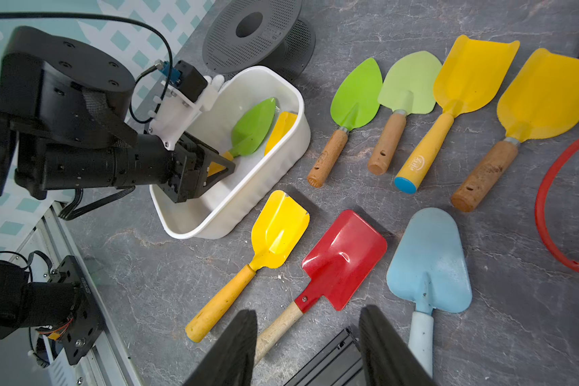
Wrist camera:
Depth-wise, along the approach, the bright green blade at <354, 106> lies in front of the fingers by 28.9 cm.
Measured along the approach axis, the fingertips are short of the yellow shovel blade at <284, 219> by 19.6 cm.
Aiming the tool tip at the bright green blade at <354, 106> without moving forward requires 6.5 cm right and 4.9 cm up.
With respect to the gripper tips, the lateral displacement of the yellow shovel blade at <284, 219> is 3.3 cm left.
